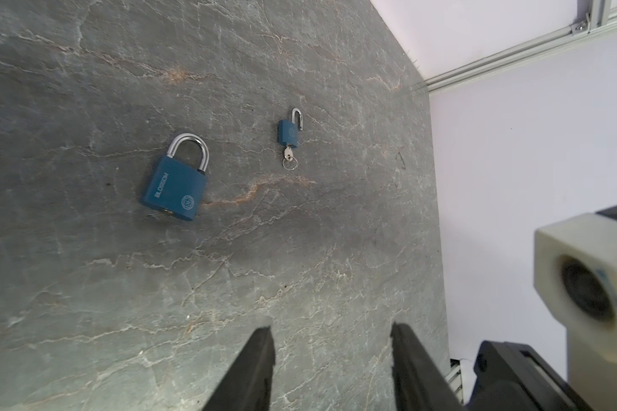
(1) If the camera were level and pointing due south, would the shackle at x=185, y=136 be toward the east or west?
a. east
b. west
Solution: a.
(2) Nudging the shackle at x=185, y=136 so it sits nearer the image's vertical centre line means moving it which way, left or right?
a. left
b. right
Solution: b.
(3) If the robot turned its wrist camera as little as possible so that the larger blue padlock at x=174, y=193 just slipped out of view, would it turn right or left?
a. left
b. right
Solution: b.
